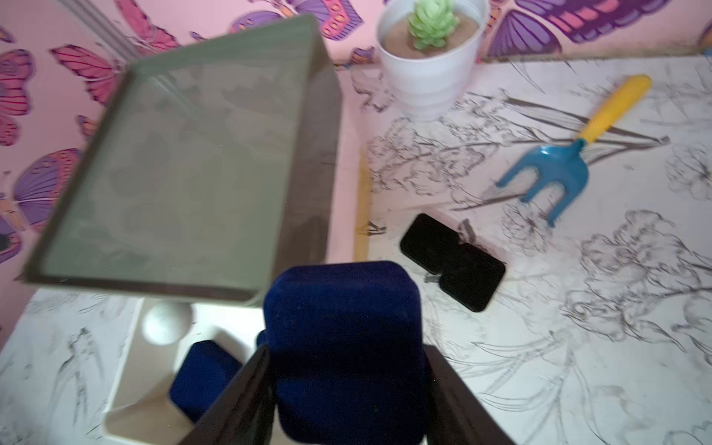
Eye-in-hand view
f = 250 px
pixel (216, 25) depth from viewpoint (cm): 50.1
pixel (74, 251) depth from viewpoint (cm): 18.0
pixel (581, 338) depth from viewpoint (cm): 24.7
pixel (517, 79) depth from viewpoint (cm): 36.6
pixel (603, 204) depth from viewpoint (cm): 28.2
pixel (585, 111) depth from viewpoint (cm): 32.3
